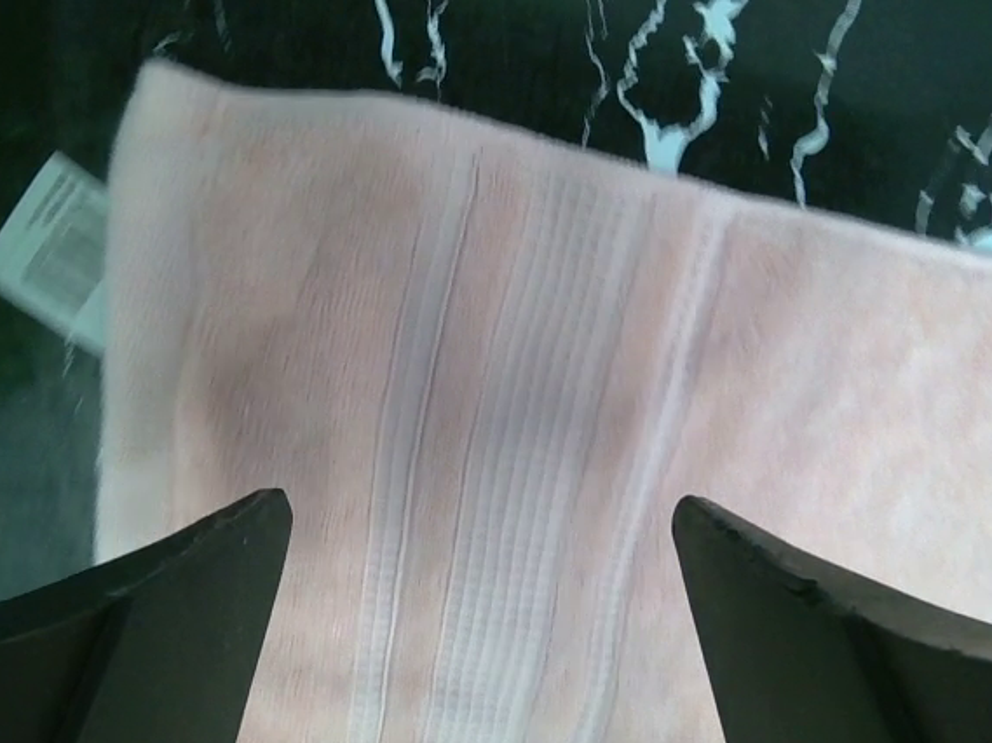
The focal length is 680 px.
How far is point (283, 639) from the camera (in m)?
0.18
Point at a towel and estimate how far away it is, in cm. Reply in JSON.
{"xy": [492, 340], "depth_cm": 16.4}
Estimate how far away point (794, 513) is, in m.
0.19
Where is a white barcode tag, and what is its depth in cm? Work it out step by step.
Position in the image: (42, 262)
Edges: (34, 316), (107, 205)
Size in the image = √((107 - 34)² + (316 - 205)²) = 133 px
True size ≈ 2.9 cm
Depth = focal length × true size / size in the image = 680 × 2.9 / 133 = 14.8 cm
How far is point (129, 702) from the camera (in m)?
0.09
